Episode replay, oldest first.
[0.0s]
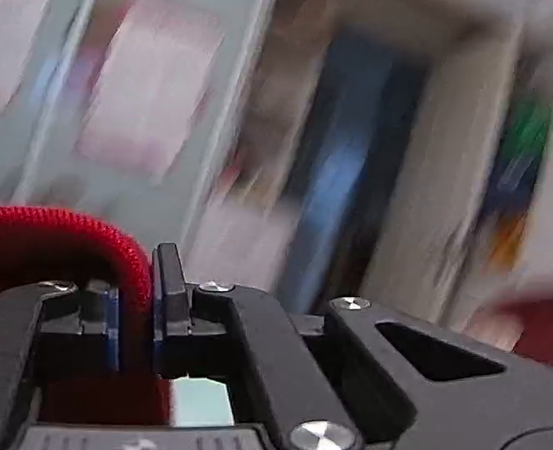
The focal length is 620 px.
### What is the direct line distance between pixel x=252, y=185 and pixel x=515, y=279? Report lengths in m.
~1.24 m

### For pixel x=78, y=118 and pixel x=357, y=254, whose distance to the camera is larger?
pixel x=357, y=254

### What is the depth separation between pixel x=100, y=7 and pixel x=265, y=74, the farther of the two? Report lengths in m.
~0.53 m

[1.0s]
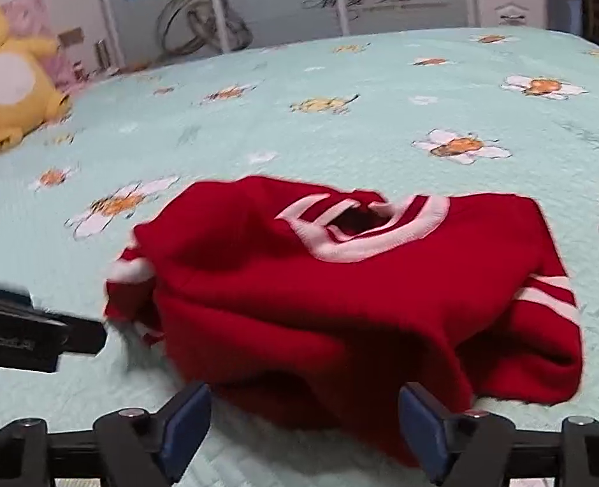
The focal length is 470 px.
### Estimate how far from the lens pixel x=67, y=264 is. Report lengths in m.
~0.57 m

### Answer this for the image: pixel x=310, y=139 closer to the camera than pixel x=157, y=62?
yes

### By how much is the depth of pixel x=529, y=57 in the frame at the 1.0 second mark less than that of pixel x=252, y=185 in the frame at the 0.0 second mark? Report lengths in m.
1.68 m

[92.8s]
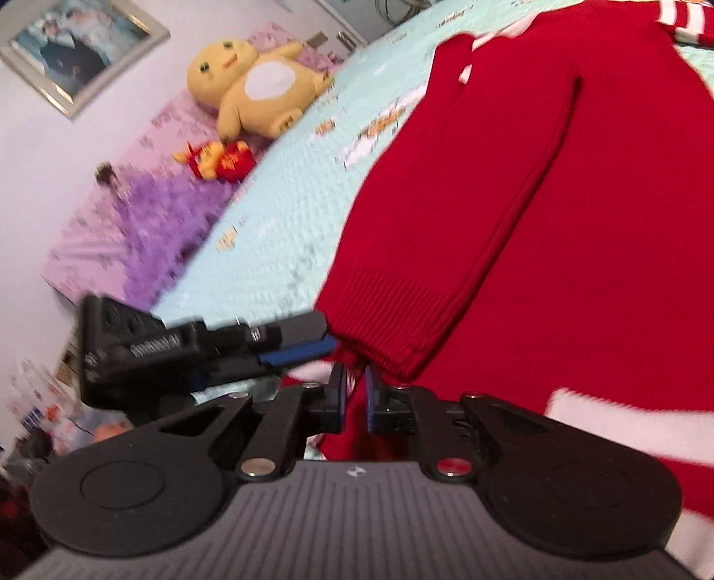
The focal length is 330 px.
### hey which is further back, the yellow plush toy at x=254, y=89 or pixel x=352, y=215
the yellow plush toy at x=254, y=89

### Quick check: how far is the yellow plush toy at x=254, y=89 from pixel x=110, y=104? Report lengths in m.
~0.77 m

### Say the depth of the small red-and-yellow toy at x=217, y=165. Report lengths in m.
~1.12 m

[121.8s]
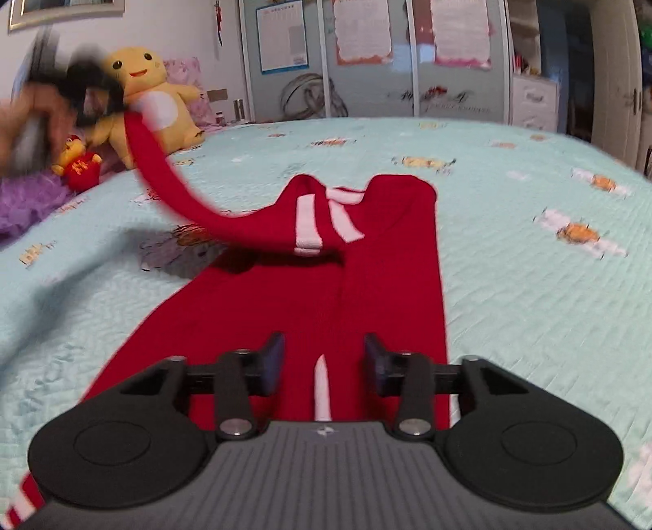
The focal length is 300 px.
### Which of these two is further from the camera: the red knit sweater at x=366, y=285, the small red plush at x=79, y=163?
the small red plush

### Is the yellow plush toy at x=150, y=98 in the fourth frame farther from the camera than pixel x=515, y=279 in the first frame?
no

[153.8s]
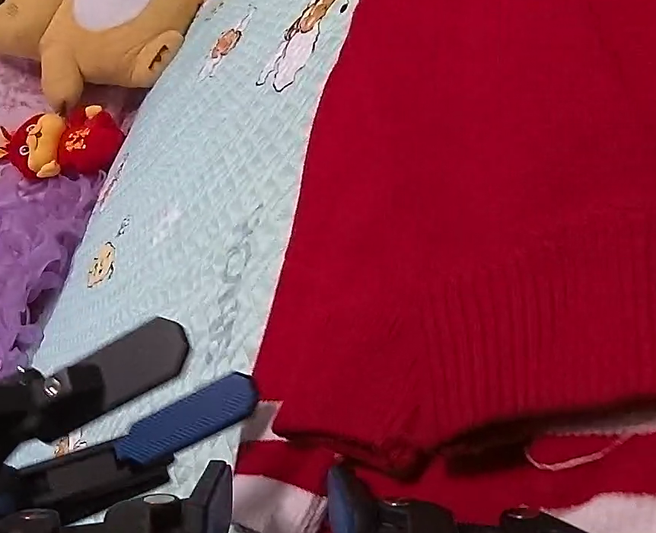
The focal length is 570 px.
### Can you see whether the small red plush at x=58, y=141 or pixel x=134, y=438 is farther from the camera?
the small red plush at x=58, y=141

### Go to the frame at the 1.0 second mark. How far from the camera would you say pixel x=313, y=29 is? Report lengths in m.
~2.43 m

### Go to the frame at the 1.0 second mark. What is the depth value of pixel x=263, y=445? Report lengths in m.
~0.30 m

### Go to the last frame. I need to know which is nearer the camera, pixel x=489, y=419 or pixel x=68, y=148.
pixel x=489, y=419

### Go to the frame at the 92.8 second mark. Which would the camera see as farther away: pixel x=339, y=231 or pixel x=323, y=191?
pixel x=323, y=191

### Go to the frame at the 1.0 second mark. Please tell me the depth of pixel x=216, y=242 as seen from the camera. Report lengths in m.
~0.35 m

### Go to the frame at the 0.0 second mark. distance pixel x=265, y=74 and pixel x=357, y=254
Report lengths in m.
~1.33 m

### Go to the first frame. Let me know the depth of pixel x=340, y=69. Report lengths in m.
~3.49 m

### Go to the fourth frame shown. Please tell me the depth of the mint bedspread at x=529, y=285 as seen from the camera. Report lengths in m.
~0.23 m

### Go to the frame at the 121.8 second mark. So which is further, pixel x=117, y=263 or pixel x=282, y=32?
pixel x=282, y=32

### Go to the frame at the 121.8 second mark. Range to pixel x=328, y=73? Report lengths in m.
~2.01 m

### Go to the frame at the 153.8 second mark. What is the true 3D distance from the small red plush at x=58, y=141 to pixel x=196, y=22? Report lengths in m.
~0.41 m

